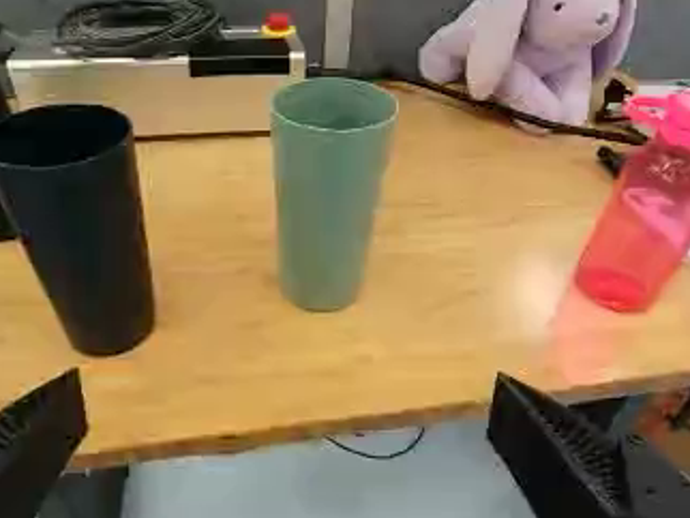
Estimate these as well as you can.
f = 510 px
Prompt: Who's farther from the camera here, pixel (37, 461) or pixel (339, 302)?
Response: pixel (339, 302)

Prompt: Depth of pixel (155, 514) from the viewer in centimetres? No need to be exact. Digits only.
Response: 91

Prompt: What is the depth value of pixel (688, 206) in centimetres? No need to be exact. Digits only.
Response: 39

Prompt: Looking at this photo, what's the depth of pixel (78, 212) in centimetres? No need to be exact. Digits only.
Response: 28

